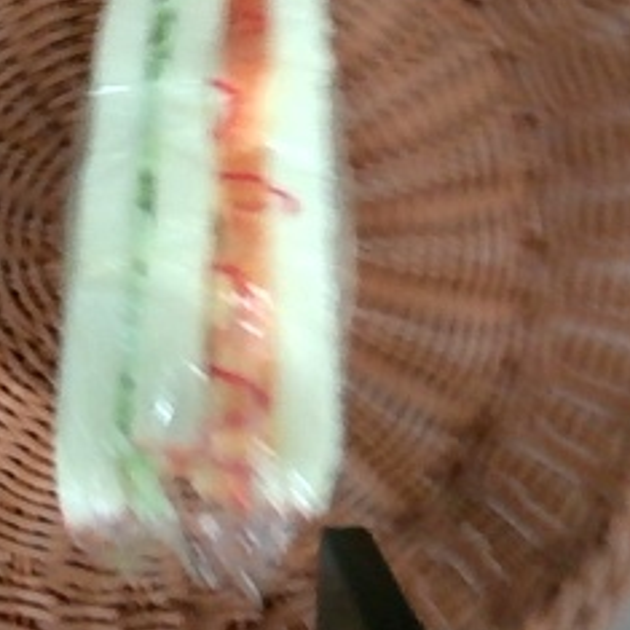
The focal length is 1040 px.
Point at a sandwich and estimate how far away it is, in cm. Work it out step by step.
Pixel: (199, 245)
Edges: (65, 251), (344, 255)
Apparent size = √((344 − 65)² + (255 − 251)²) = 279 px
Real size ≈ 5.4 cm
Depth = focal length × real size ÷ apparent size = 1040 × 5.4 ÷ 279 = 20.1 cm
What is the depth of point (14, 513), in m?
0.304
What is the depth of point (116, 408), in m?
0.182
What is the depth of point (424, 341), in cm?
29.0
